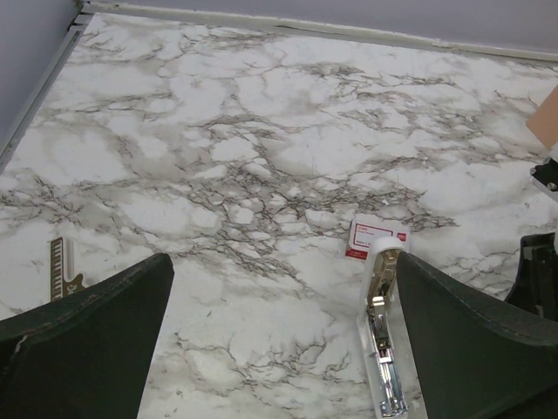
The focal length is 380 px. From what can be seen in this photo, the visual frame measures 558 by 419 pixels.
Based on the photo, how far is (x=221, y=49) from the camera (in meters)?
0.59

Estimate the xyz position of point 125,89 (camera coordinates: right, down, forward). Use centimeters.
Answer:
(-21.1, -16.6, 53.8)

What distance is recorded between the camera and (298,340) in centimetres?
37.2

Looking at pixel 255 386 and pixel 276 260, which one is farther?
pixel 276 260

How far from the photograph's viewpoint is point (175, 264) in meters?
0.41

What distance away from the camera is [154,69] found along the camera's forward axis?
1.838 ft

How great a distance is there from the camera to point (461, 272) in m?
0.41

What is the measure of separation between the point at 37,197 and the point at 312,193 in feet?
1.04

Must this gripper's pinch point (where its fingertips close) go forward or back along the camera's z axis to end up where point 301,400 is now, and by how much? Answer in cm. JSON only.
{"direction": "forward", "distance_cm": 19.6}

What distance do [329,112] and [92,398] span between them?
1.594 ft

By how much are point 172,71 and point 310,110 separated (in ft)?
0.69

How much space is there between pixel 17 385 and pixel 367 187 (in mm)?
430

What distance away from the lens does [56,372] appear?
0.263 ft

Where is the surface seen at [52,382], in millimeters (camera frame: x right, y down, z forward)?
(-46, 35, 79)

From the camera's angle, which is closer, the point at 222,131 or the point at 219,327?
the point at 219,327

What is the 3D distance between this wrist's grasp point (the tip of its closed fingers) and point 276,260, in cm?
26.7

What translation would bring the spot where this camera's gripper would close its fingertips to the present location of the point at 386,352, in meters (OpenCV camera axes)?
(0.098, 0.111, 0.193)

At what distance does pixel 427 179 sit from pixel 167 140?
33.7 cm

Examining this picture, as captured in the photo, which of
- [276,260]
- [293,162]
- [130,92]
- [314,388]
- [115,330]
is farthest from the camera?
[130,92]

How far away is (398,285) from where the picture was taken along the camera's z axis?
0.14 metres

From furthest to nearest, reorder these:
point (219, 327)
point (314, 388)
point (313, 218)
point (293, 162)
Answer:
point (293, 162), point (313, 218), point (219, 327), point (314, 388)

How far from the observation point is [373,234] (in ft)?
1.37

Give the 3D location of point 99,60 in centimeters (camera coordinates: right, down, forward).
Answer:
(-26.0, -21.7, 56.6)

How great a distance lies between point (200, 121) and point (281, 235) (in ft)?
0.65

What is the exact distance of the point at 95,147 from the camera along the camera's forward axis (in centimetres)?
48.5

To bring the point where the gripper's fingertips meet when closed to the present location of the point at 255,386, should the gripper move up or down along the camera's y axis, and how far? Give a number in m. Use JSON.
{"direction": "down", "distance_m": 0.144}
